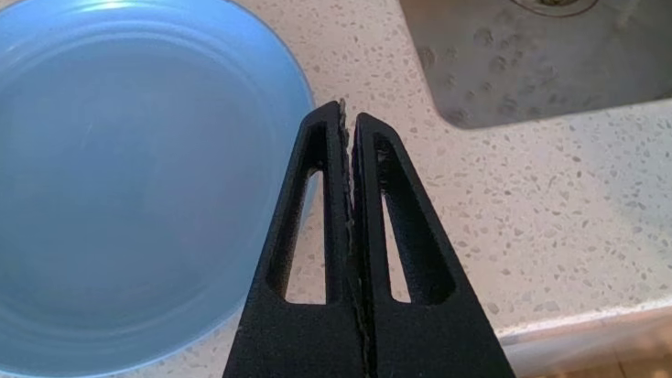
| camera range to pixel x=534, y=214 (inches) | 11.7 |
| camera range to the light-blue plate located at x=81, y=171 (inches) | 11.2 |
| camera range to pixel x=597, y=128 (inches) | 12.6 |
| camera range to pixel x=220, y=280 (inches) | 10.4 |
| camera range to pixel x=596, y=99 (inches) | 24.0 |
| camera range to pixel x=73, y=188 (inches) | 11.1 |
